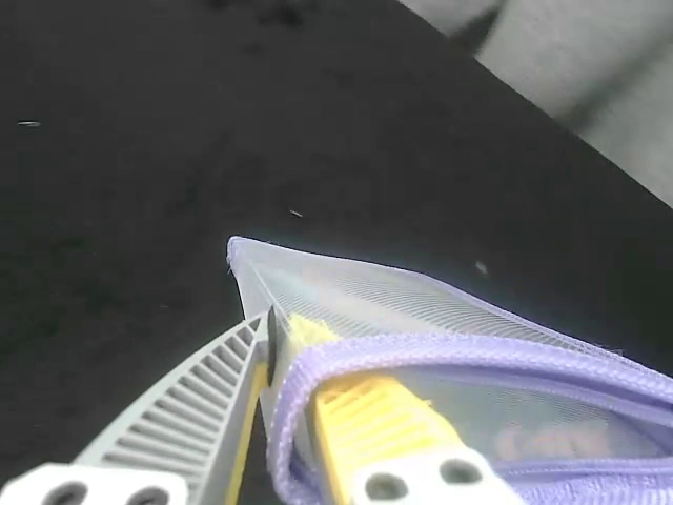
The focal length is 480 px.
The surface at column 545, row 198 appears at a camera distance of 380 millimetres.
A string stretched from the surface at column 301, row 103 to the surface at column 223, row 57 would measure 77 millimetres.
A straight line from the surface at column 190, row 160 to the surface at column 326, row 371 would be 282 millimetres long.
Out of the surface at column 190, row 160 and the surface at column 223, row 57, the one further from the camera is the surface at column 223, row 57.
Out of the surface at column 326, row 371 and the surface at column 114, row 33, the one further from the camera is the surface at column 114, row 33.
